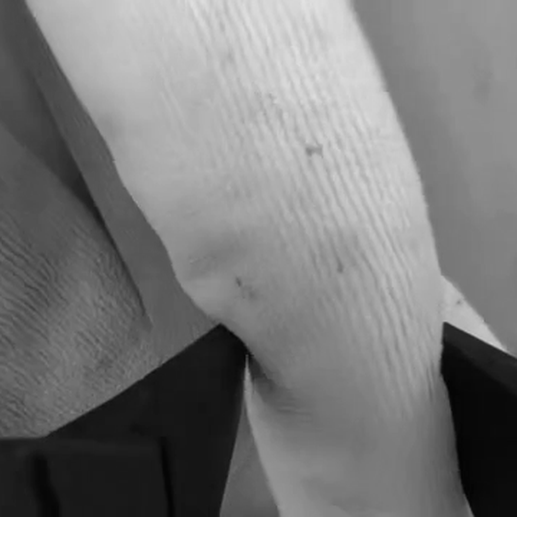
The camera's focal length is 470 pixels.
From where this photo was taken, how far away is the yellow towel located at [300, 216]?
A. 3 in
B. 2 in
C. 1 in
A. 3 in
